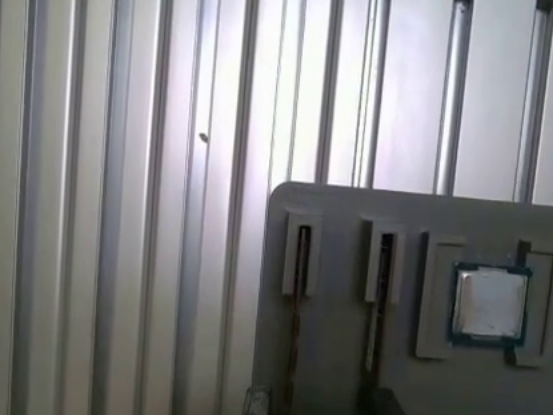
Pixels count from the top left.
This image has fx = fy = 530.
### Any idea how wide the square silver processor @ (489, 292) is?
3.2cm.

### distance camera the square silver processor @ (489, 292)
23.8cm.

